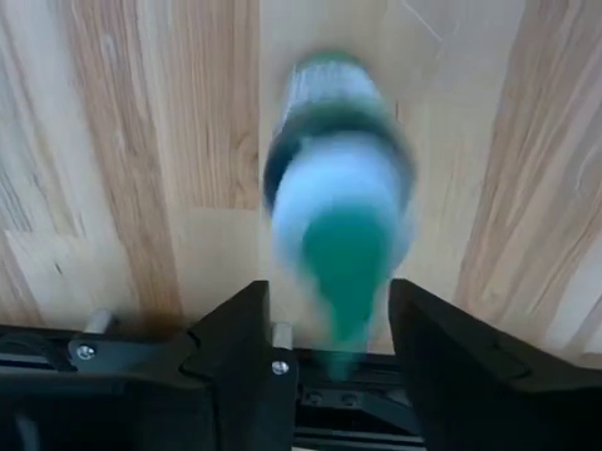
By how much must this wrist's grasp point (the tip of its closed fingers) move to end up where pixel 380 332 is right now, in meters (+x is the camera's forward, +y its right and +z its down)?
(0.129, 0.038, 0.043)

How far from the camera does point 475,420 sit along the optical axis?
64 mm

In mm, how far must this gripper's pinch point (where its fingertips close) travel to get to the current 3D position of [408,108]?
89

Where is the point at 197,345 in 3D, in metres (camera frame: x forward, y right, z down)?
(0.068, -0.018, 0.020)

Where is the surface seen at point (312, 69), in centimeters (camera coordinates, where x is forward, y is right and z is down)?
(14.4, 0.4, -5.5)

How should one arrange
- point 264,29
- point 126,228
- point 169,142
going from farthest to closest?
point 126,228 > point 169,142 > point 264,29

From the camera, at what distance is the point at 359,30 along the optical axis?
0.471 feet

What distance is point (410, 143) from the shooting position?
168 mm

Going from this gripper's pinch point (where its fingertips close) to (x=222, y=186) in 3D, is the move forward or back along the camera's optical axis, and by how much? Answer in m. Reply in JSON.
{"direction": "forward", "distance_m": 0.074}

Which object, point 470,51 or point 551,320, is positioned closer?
point 470,51

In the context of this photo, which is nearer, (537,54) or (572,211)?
(537,54)

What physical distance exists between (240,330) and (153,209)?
5.29 inches

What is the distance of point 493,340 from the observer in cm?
7.0

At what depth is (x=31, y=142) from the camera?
174 mm

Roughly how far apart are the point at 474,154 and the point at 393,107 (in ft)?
0.136

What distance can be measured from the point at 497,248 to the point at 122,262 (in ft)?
0.628

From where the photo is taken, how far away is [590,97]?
154 millimetres

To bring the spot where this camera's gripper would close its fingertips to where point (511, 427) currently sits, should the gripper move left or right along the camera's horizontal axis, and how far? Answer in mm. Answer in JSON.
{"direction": "right", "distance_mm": 21}

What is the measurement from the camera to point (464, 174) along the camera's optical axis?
175mm

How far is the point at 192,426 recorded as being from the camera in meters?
0.050

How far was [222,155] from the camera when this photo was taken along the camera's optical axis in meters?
0.175

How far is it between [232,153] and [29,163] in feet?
0.306

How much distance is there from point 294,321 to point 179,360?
176 mm

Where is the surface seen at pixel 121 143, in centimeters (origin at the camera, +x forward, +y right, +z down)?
(17.3, -7.7, -3.5)

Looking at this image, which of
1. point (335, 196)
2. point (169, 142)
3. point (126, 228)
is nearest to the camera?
point (335, 196)

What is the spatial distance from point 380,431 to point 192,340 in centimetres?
22.7
